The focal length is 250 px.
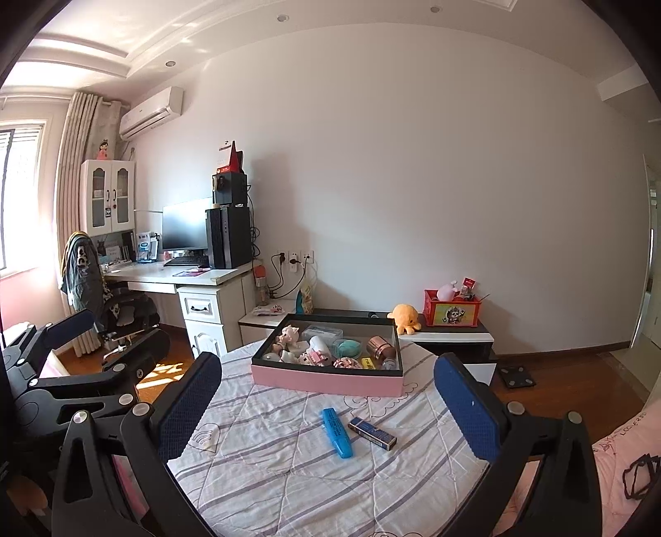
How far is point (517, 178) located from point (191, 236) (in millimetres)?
2323

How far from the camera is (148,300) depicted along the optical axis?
1.692 metres

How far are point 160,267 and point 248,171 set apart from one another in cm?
98.9

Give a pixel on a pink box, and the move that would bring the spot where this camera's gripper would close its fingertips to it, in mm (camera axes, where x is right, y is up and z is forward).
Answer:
(326,381), offset (0, -140, 302)

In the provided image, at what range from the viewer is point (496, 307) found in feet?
4.812

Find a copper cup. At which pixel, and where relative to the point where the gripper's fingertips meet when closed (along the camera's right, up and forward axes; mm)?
[380, 346], offset (114, -97, 387)

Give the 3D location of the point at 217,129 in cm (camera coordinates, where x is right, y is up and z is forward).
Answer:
(-84.2, 118.9, 158.2)

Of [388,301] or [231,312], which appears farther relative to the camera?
[388,301]

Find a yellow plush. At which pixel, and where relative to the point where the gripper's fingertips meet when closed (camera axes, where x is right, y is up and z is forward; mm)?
[405,318], offset (430, -155, 1195)

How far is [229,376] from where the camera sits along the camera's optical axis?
0.474 m

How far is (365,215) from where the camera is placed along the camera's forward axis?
5.014 feet

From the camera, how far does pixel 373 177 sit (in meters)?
1.465

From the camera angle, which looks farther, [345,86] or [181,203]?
[181,203]

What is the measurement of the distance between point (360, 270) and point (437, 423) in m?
1.319

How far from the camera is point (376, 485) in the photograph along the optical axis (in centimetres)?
23.7

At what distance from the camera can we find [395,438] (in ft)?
0.996

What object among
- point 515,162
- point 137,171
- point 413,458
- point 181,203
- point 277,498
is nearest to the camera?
point 277,498

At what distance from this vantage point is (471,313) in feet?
4.315

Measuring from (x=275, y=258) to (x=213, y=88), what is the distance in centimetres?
157.5

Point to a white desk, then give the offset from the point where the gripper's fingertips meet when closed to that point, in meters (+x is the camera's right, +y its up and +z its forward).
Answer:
(152, 273), offset (-1.193, 0.100, 1.332)

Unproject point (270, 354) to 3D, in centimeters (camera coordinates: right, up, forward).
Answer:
(-10.9, -14.1, 48.0)

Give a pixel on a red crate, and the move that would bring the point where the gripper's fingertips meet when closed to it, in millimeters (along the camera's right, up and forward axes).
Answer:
[452, 311], offset (731, -130, 1209)

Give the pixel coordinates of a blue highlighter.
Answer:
(337, 432)
